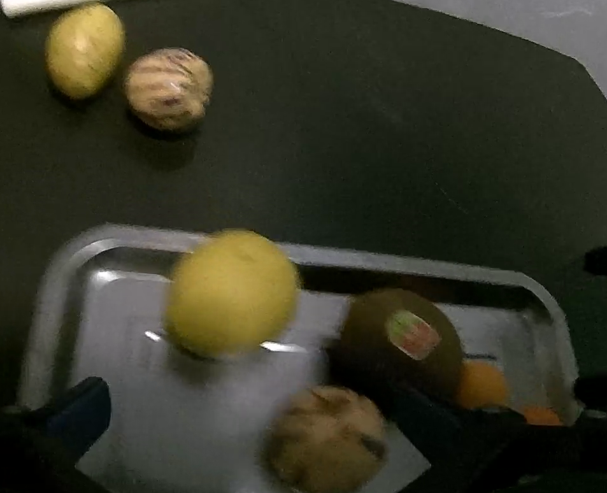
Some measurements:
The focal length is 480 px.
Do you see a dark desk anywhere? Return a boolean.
True
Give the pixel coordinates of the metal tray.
(58, 286)
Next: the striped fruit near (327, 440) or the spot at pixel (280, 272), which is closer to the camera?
The striped fruit near (327, 440)
